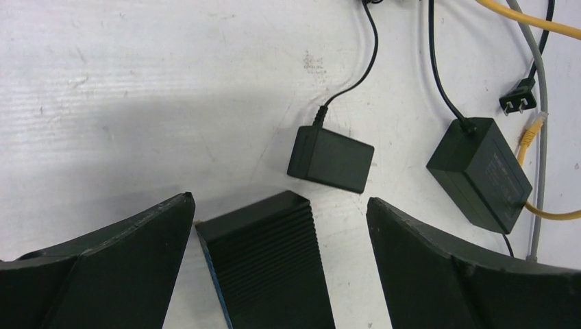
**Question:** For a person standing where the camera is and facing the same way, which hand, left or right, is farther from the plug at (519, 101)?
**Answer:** Left.

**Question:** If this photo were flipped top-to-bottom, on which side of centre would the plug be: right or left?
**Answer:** Right.

